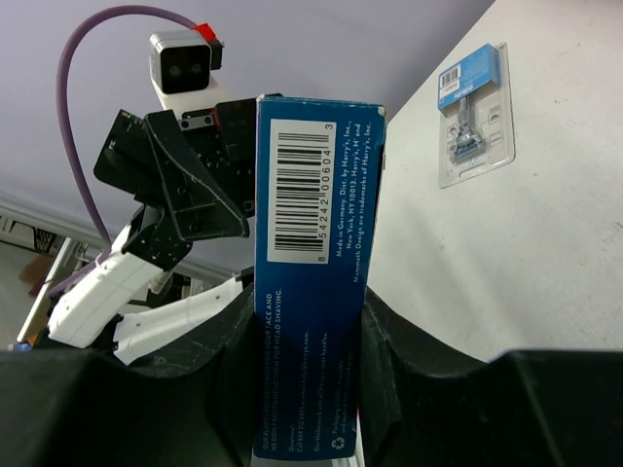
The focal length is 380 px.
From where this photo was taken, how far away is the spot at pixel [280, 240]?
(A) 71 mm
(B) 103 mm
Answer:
B
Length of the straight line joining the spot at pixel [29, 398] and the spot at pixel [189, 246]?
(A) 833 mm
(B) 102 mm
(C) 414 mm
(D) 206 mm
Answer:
C
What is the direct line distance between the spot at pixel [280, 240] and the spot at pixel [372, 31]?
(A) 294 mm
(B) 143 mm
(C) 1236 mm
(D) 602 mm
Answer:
D
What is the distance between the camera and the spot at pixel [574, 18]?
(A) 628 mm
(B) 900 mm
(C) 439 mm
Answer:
C
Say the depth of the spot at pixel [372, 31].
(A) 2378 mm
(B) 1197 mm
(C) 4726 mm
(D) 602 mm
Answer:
D
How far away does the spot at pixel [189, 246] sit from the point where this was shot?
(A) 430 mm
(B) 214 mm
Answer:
A
